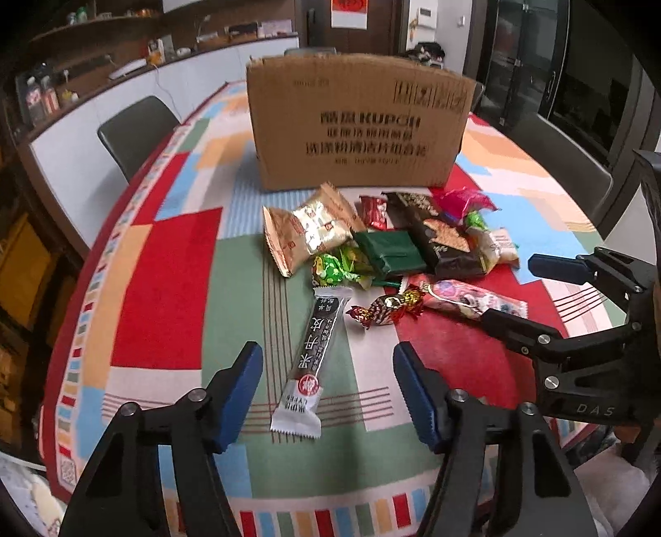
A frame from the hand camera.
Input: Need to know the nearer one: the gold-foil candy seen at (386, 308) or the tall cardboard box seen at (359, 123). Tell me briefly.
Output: Pretty sure it's the gold-foil candy.
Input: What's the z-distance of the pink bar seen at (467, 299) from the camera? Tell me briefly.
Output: The camera is 7.2 inches from the pink bar seen at (467, 299).
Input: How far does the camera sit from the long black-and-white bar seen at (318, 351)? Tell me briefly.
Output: It's 6.2 inches away.
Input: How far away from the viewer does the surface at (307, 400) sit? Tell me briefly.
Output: 5.5 inches from the camera.
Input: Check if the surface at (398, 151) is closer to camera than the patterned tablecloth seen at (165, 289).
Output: no
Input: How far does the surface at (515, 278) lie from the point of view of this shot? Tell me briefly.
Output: Its depth is about 8.3 inches.
